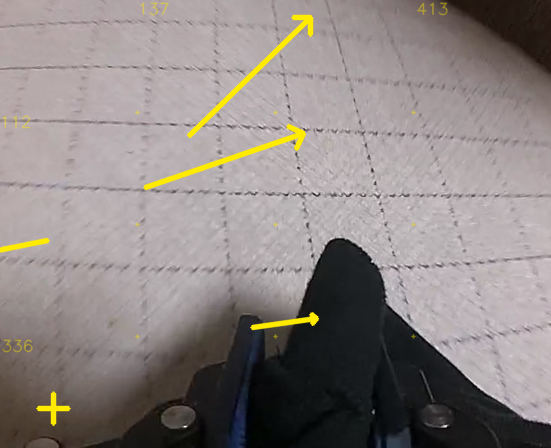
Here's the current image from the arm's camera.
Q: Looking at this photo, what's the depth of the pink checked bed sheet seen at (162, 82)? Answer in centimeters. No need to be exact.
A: 22 centimeters
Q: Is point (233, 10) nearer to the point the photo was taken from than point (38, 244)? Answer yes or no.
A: no
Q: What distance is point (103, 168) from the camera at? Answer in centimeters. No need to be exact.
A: 19 centimeters
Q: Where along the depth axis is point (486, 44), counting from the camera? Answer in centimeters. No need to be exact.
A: 28 centimeters
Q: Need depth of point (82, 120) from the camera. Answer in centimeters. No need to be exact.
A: 20 centimeters
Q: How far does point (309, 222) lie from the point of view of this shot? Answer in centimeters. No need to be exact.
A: 20 centimeters
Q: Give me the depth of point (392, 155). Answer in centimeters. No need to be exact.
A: 22 centimeters
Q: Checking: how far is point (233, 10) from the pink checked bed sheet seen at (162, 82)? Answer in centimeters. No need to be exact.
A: 7 centimeters
